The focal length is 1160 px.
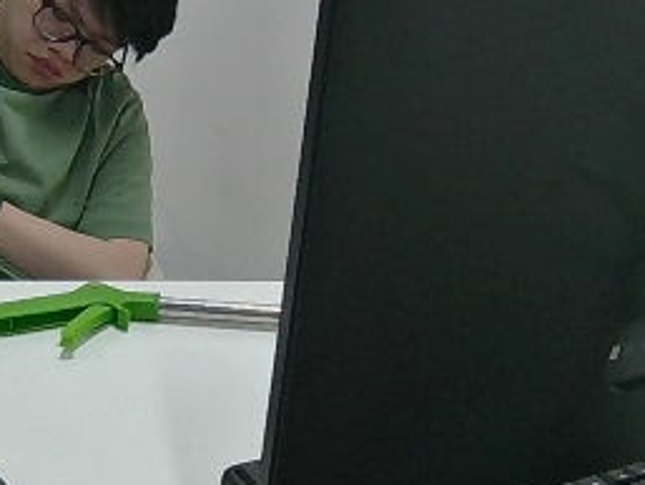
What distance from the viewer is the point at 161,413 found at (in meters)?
0.88

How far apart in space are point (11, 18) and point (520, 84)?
1077 millimetres

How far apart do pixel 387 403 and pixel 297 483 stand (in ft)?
0.17

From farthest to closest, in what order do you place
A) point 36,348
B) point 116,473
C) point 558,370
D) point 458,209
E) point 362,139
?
point 36,348
point 116,473
point 558,370
point 458,209
point 362,139

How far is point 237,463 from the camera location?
2.696ft

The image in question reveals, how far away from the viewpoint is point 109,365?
3.103 ft

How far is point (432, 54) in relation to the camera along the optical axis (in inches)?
17.35

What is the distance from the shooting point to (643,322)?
56.7 centimetres

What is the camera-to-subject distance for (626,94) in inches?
19.62

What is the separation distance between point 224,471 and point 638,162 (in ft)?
1.34

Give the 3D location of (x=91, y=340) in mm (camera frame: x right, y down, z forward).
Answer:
(-199, 84, 987)

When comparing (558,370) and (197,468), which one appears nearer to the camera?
(558,370)

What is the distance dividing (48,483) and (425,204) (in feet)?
1.39

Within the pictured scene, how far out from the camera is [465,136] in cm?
46.5

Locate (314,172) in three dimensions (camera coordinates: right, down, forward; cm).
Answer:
(-0.3, -2.6, 43.8)

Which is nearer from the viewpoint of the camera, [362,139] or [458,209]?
[362,139]

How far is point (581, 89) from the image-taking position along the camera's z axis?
1.588 feet

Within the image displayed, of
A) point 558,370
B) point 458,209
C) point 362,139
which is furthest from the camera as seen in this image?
point 558,370

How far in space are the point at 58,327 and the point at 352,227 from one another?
60.3 centimetres

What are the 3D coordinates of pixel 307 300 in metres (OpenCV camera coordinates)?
(-0.006, 0.023, 0.462)

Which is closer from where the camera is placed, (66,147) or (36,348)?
(36,348)

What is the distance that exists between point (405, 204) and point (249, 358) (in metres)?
0.54

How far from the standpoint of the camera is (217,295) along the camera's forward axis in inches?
42.80
